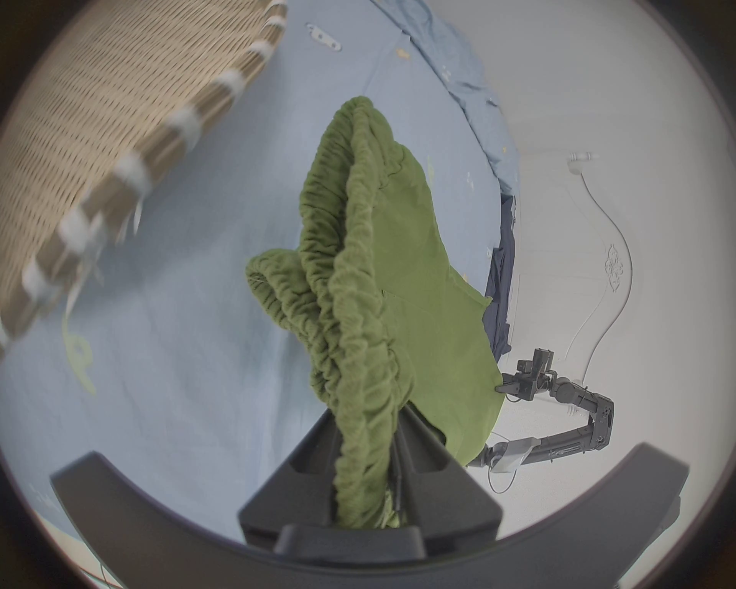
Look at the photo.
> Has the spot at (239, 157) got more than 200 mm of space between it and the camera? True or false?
false
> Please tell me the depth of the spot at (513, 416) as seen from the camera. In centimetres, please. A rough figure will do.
approx. 75 cm
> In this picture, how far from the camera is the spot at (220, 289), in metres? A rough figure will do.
approx. 0.11 m
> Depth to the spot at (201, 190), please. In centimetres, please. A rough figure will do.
approx. 9 cm
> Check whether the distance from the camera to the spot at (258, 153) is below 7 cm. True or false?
false
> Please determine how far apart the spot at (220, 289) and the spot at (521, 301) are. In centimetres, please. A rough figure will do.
approx. 118 cm
